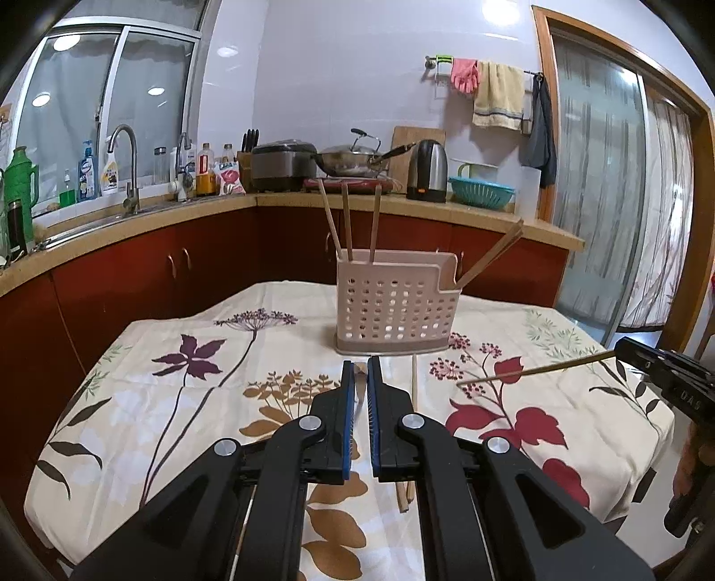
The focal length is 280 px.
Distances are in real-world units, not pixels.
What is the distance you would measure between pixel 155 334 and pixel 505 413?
0.585 metres

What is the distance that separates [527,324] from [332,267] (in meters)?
0.644

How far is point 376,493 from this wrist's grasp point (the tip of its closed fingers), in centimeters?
16.4

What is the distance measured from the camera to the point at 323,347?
423 mm

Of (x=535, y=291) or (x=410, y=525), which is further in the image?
(x=535, y=291)

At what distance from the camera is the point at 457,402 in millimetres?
322

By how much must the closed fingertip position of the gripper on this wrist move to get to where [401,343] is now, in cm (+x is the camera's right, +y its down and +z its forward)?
(6.3, 2.9, 27.7)

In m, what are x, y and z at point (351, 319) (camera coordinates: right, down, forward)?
(-0.011, 0.026, 0.387)

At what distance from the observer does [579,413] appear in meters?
0.278

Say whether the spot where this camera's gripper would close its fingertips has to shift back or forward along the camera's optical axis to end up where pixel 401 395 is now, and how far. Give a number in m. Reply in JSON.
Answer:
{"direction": "back", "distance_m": 0.034}

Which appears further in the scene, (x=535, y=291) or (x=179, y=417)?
(x=535, y=291)

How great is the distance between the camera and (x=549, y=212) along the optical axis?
103.1 centimetres

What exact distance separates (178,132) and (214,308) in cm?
127.8

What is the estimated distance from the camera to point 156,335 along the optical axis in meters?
0.402

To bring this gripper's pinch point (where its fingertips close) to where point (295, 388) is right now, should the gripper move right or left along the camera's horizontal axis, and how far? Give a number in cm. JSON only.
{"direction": "left", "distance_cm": 8.1}

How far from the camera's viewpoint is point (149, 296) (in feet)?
1.968

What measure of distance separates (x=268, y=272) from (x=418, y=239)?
612 millimetres

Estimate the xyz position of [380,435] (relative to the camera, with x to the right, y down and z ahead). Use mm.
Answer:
(6, 41, 77)

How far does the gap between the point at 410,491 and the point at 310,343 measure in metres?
0.281

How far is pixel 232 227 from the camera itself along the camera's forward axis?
86.8cm

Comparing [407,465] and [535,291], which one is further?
[535,291]

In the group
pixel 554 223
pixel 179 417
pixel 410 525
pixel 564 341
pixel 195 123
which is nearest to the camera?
pixel 410 525

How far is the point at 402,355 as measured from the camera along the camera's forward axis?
0.414 meters

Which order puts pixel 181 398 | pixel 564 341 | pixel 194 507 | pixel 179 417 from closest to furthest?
pixel 194 507 → pixel 179 417 → pixel 181 398 → pixel 564 341

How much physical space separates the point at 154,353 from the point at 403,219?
2.339 feet

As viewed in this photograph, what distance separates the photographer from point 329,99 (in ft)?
3.940

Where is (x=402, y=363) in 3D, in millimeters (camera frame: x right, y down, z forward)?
(64, 92, 398)
